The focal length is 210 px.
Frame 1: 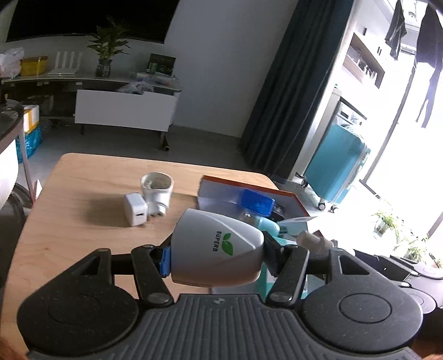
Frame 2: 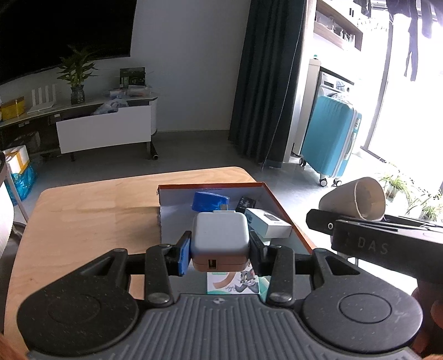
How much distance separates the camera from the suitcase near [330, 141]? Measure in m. 1.277
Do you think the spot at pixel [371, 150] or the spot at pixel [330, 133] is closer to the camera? spot at pixel [330, 133]
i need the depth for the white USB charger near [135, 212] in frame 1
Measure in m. 0.286
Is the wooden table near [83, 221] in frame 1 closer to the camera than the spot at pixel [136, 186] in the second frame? yep
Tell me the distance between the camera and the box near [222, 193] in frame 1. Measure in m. 0.427
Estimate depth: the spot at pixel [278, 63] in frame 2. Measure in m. 1.125
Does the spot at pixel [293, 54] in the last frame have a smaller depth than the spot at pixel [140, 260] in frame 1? nope
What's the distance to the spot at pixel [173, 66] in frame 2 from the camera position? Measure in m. 1.350
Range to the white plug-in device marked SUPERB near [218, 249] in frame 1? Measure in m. 0.115
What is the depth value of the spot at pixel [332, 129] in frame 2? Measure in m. 1.241
